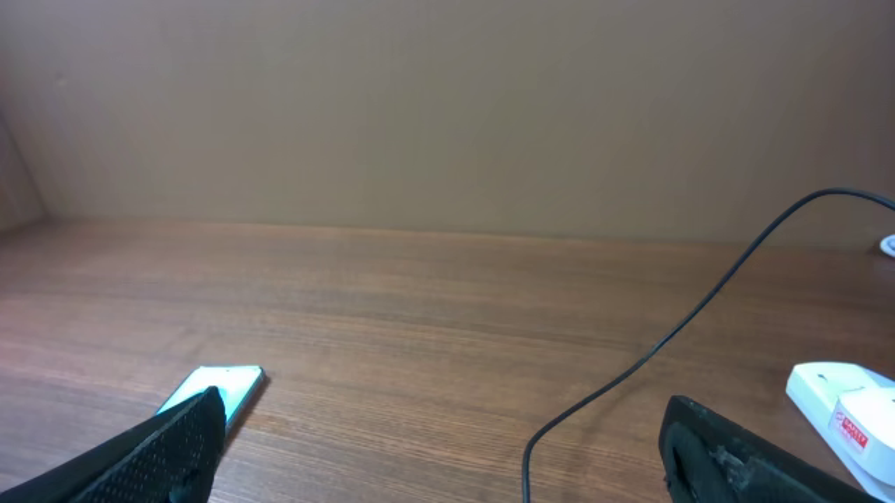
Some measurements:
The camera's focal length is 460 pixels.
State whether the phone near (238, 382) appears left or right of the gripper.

Left

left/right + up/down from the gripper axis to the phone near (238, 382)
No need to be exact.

Left 17 cm and down 19 cm

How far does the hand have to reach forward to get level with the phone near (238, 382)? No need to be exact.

23 cm

